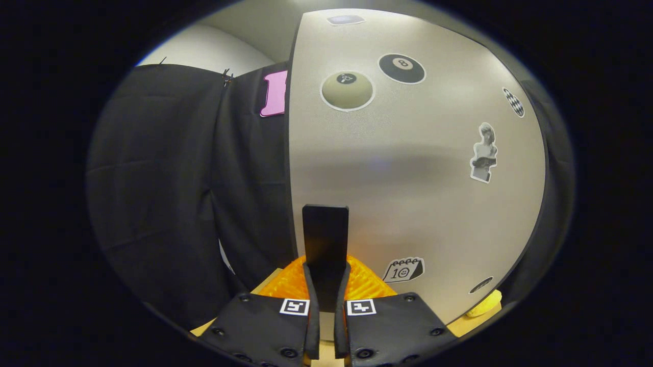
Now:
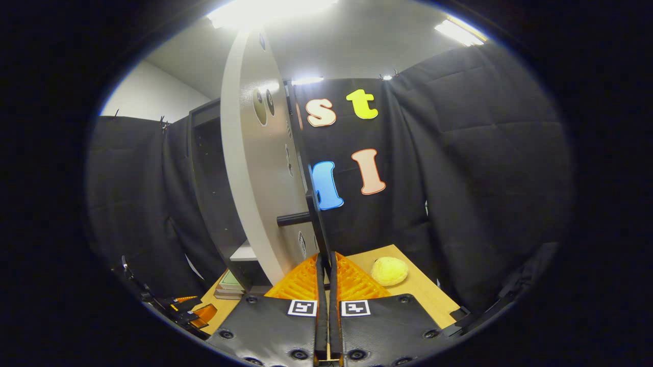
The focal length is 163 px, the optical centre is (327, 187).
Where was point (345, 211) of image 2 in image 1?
hidden
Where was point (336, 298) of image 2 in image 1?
on the gripper
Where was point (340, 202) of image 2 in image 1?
hidden
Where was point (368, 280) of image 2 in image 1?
on the gripper
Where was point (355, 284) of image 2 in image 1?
on the gripper
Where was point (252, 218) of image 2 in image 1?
moved
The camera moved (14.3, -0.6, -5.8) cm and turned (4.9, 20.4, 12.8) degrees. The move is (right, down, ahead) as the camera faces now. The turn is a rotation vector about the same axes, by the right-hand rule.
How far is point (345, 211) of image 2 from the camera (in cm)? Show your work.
Match in image 1: hidden, so can't triangulate
Estimated depth ≈ 43.7 cm
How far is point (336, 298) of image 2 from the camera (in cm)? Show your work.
Match in image 1: it moves with the camera, so can't triangulate
Estimated depth ≈ 7.1 cm
